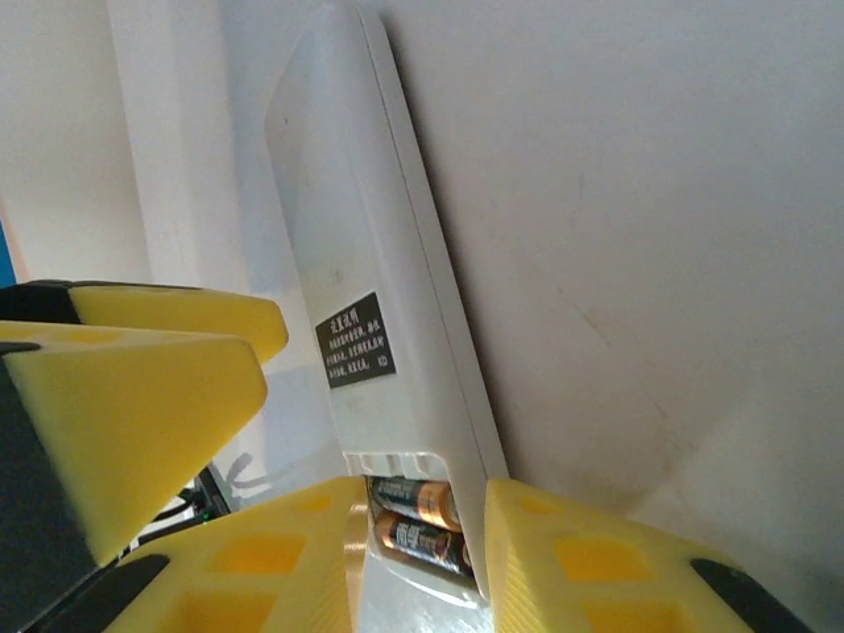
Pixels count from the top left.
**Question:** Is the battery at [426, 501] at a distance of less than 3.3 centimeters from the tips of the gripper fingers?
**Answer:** Yes.

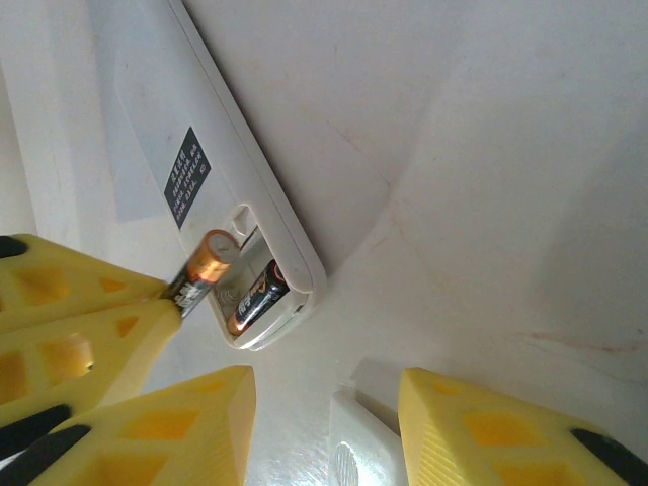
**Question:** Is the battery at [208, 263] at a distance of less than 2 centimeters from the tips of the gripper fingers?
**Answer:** No.

